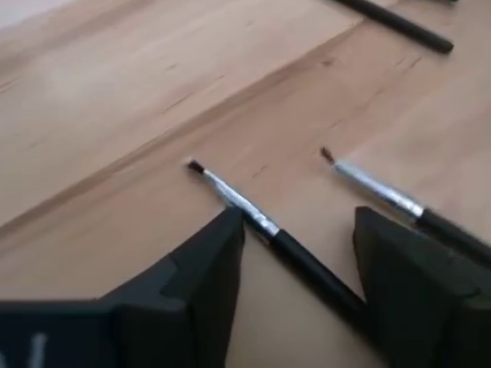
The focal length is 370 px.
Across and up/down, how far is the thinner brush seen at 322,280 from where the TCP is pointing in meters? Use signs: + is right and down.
[+0.005, +0.006]

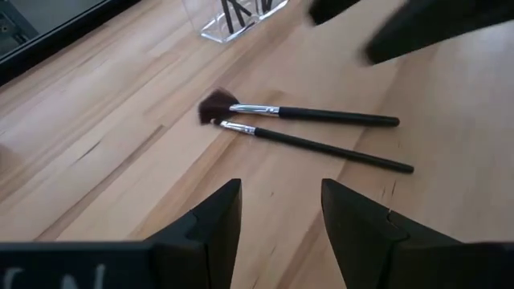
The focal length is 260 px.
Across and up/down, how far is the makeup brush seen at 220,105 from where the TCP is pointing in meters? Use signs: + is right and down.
[-0.043, -0.014]

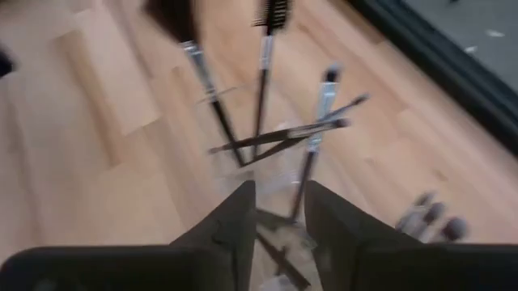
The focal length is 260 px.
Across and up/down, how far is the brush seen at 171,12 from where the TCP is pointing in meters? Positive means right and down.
[-0.053, -0.073]

